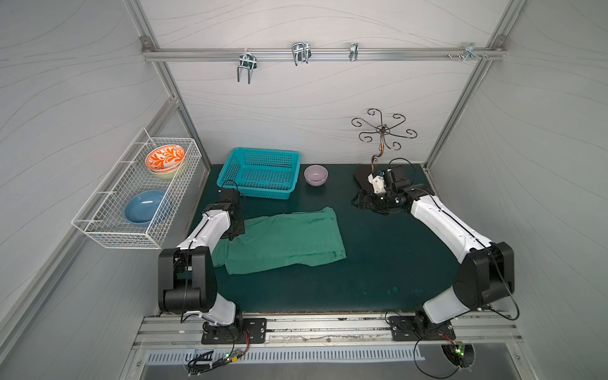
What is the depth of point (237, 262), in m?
0.865
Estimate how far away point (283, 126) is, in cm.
108.4
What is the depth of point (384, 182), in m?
0.708
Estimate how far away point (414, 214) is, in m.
0.604
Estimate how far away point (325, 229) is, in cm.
95.8
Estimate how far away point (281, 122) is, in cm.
108.0
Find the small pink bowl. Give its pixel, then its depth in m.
(315, 175), 1.145 m
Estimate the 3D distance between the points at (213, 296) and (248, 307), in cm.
44.4
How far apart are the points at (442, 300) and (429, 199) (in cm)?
26.1
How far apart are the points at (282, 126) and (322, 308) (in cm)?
77.6
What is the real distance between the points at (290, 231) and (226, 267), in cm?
27.4
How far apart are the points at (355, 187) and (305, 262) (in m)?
0.469
